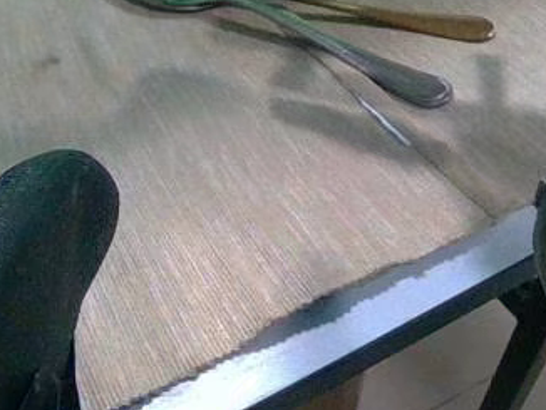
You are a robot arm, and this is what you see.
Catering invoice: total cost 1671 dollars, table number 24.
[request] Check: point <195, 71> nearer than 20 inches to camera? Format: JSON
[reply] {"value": true}
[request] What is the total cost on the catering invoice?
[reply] The total cost is 1671 dollars.
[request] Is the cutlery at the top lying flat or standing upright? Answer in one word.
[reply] Flat
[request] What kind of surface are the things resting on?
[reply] They are resting on a table with a beige, finely striped top and a metallic edge.
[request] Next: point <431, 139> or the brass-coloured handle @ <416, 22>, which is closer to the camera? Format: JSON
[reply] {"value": "point <431, 139>"}
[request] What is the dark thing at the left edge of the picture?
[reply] It is a dark, rounded finger, most likely part of the gripper.
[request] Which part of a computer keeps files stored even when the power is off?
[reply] The hard drive or SSD
